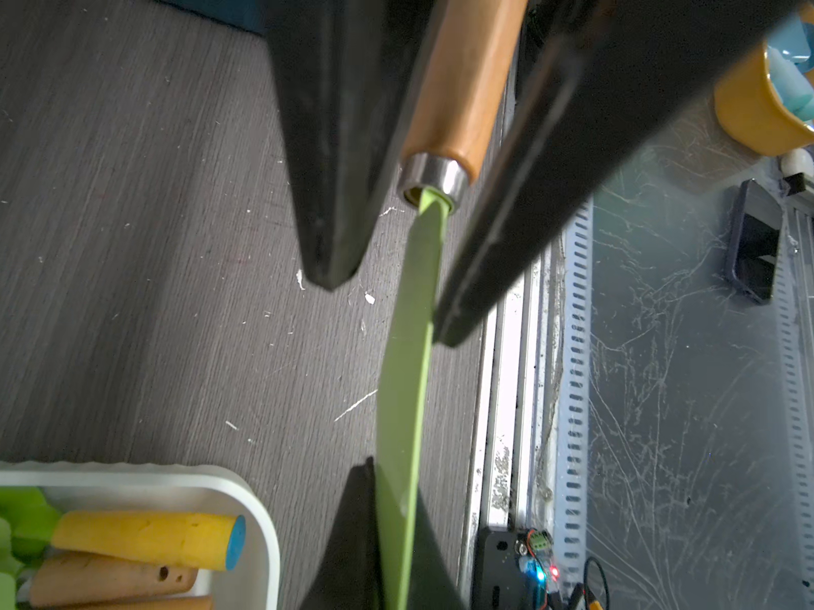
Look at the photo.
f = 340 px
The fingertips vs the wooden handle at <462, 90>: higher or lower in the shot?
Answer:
lower
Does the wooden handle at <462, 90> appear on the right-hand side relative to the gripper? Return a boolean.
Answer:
true
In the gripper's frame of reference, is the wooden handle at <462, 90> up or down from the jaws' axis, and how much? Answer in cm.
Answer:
9.2 up
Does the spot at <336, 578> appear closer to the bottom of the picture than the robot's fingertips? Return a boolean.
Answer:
true
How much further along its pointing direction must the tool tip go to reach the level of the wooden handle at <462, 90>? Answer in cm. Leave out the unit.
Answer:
3.3
